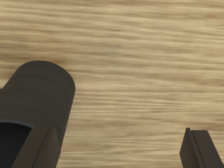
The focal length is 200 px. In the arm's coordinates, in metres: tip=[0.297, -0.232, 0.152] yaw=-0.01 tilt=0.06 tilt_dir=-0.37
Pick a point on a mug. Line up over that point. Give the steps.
Mug: at (33, 106)
Spot straight below the gripper: (115, 38)
Error right in the picture ≈ -0.064 m
Error up in the picture ≈ -0.027 m
Picture right, in the arm's axes = (cos(yaw), sin(yaw)) = (cos(-0.01), sin(-0.01)) = (1.000, -0.010)
Picture up, in the arm's axes = (-sin(yaw), cos(yaw)) = (0.010, 1.000)
Move = error right × picture right + error up × picture up = -0.064 × (1.000, -0.010) + (-0.027) × (0.010, 1.000) = (-0.064, -0.026) m
Target = tip + move = (0.297, -0.232) + (-0.064, -0.026) = (0.233, -0.258) m
Length of the move = √((-0.064)² + (-0.026)²) = 0.069 m
Lined up to begin with (within 0.02 m)? 0.069 ≥ 0.02, so no
